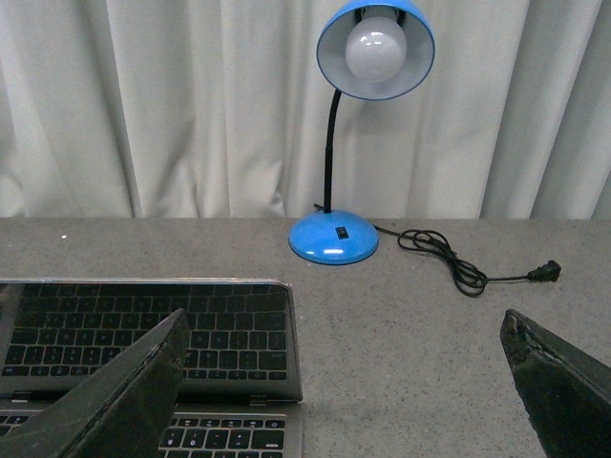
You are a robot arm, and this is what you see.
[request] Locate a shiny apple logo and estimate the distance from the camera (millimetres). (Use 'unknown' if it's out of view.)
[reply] unknown
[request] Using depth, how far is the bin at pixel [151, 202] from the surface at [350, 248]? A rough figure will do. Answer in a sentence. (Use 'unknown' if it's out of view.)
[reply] unknown
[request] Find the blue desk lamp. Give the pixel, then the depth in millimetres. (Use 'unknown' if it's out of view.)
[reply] [330, 136], 558 mm
